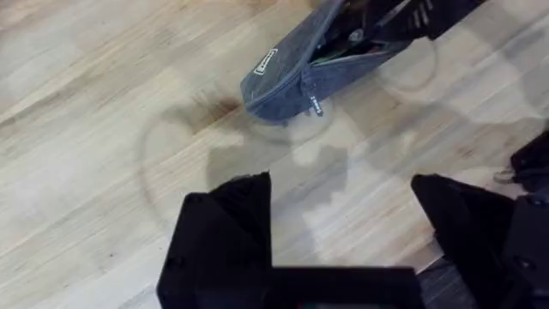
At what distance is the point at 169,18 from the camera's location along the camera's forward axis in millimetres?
406

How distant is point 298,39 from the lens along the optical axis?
1.170 feet

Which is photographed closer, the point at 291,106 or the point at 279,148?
the point at 291,106

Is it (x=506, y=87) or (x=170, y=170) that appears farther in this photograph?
(x=506, y=87)

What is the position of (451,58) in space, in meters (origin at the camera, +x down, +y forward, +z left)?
(-0.148, 0.467, -0.269)

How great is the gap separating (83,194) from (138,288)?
14.4cm

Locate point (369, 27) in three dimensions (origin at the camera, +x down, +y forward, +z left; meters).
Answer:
(-0.129, 0.308, -0.096)

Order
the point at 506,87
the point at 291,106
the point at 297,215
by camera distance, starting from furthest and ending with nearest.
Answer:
the point at 506,87 → the point at 297,215 → the point at 291,106

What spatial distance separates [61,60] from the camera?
0.390 m

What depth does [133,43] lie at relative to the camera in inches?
15.79

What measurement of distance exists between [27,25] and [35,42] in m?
0.022

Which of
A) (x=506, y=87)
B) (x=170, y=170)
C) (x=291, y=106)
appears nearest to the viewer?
(x=291, y=106)

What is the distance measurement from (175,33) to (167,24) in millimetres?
15

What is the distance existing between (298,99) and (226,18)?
0.151 m

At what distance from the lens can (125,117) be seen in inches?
15.94

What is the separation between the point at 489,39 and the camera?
1.557 feet

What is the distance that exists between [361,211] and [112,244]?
0.347 m

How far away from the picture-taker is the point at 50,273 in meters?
0.402

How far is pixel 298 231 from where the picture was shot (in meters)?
0.448

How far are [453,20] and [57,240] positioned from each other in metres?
0.501

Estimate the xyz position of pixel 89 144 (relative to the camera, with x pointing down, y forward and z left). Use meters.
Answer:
(-0.017, 0.400, 0.234)

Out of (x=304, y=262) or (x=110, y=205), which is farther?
(x=304, y=262)

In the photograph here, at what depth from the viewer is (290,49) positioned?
14.16 inches
